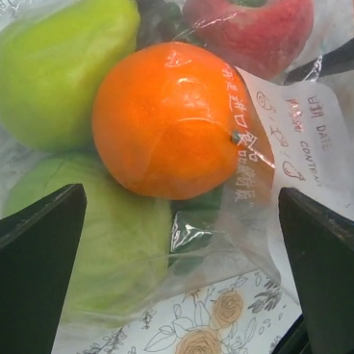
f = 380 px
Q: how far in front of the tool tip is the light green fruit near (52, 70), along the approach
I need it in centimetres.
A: Roughly 5.6 centimetres.
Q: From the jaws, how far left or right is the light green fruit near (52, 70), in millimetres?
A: Close to 59 millimetres left.
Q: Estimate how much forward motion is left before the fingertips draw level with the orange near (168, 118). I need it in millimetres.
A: Close to 24 millimetres.
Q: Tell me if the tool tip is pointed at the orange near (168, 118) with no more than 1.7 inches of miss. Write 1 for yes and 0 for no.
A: 1
